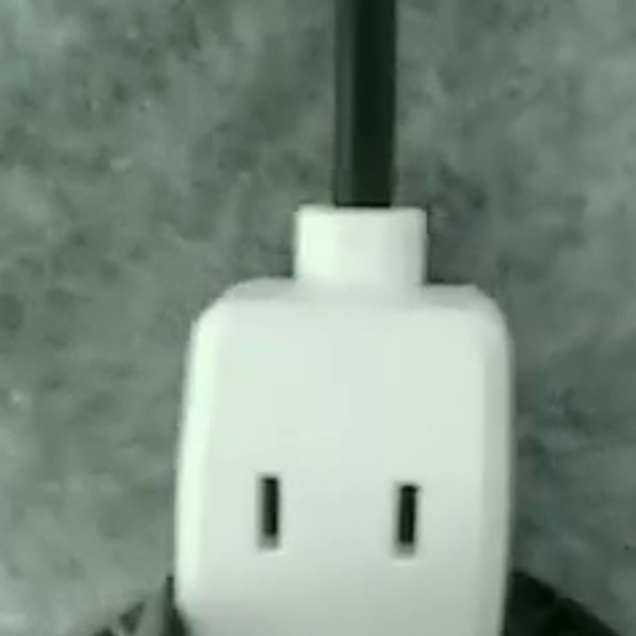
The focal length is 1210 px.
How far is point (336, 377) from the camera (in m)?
0.11
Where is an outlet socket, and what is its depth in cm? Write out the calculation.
Location: (342, 481)
Edge pixels: (176, 504), (508, 526)
Size in the image = sqrt((508 - 176)^2 + (526 - 504)^2) = 333 px
Actual size: about 3.0 cm
Distance = focal length * actual size / size in the image = 1210 * 3.0 / 333 = 10.9 cm
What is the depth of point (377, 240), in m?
0.11
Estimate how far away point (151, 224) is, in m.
0.12
